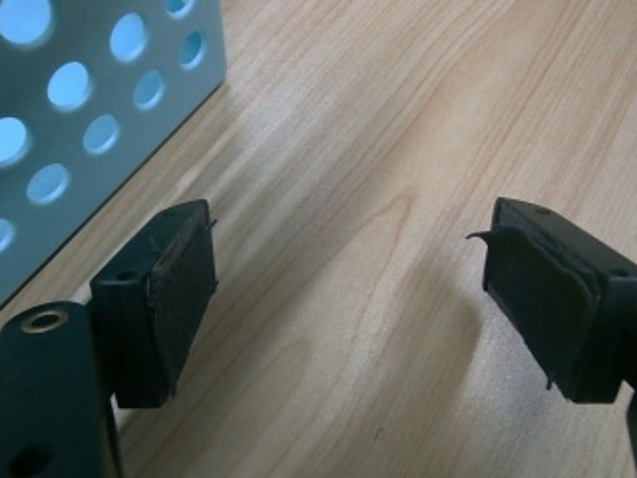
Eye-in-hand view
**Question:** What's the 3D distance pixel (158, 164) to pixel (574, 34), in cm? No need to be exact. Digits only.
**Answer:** 14

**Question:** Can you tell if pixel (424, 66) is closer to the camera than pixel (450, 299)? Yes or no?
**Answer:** No

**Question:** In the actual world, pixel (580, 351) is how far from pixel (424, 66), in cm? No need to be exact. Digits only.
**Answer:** 10

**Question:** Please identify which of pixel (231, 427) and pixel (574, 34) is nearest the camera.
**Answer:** pixel (231, 427)

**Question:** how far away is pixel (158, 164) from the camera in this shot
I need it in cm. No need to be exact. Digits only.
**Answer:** 12

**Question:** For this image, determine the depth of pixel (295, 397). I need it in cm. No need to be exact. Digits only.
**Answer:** 10

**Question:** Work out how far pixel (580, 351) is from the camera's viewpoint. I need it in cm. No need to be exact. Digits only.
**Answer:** 7

